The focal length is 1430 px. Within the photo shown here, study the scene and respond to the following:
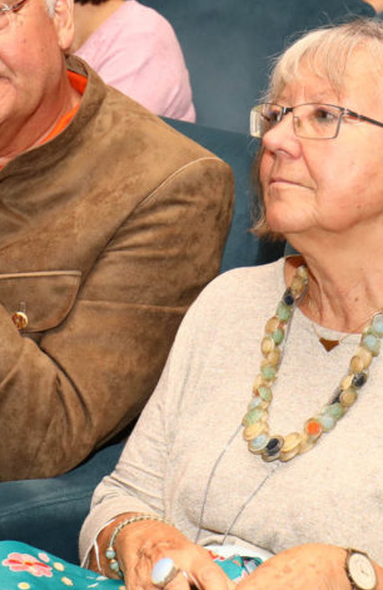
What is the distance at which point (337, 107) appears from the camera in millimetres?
1582

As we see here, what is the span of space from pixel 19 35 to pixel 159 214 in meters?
0.30

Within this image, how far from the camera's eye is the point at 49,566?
59.2 inches

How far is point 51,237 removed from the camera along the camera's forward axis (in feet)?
5.91

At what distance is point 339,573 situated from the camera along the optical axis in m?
1.39

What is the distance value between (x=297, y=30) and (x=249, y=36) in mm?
167

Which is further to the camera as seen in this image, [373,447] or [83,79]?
[83,79]

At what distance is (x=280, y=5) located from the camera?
2856mm

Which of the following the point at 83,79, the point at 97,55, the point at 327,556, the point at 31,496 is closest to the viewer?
the point at 327,556

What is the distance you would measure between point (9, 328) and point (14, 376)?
6 centimetres

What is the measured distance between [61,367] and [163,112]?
3.91 ft

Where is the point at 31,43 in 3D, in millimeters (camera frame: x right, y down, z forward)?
(-208, -328, 1848)

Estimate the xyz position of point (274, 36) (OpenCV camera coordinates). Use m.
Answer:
(0.17, -0.52, 2.86)

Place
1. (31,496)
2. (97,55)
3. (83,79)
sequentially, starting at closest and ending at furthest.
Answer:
(31,496) < (83,79) < (97,55)

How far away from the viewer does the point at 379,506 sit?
1502 millimetres

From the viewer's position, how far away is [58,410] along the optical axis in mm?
1710

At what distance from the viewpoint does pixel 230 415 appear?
1.63 m

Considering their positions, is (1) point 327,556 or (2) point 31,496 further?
(2) point 31,496

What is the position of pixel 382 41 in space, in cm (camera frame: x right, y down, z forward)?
(21, -28, 160)

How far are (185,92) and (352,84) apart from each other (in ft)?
4.35

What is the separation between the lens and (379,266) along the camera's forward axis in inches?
63.0

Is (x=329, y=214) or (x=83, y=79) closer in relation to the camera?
(x=329, y=214)

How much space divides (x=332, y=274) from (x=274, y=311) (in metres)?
0.11
